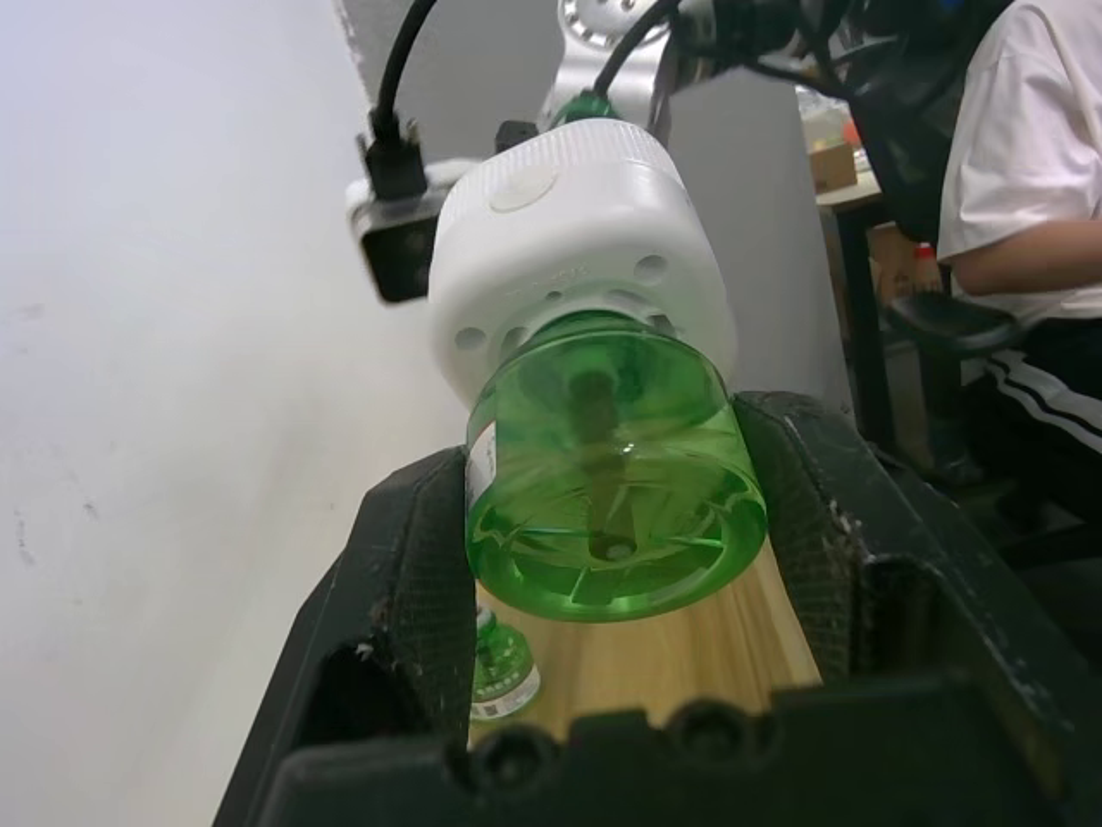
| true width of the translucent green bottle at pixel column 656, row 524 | 38 millimeters |
